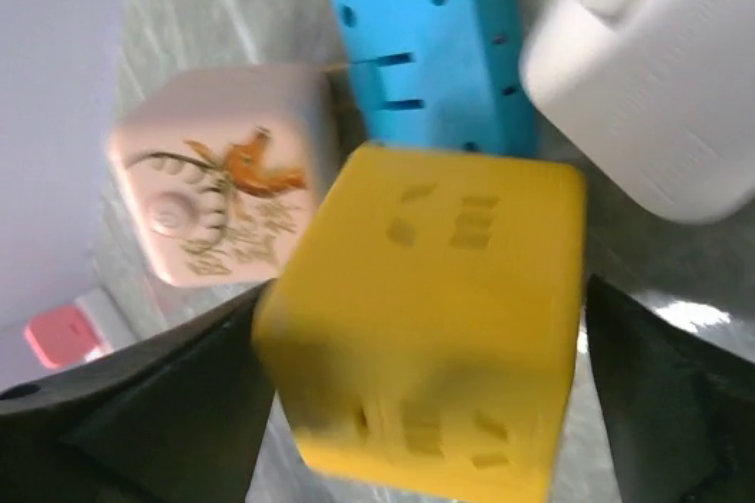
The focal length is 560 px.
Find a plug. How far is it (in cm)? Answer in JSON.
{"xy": [413, 332], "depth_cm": 9.9}
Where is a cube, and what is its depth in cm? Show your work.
Location: (224, 161)
Endpoints: (118, 188), (336, 163)
Apparent size = √((336 − 118)² + (188 − 163)²) = 219 px
Physical size ≈ 6.2 cm
Distance from the camera = focal length × physical size / apparent size = 560 × 6.2 / 219 = 15.9 cm
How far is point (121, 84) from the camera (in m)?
0.349
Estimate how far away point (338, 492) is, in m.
0.401
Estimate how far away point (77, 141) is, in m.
0.409
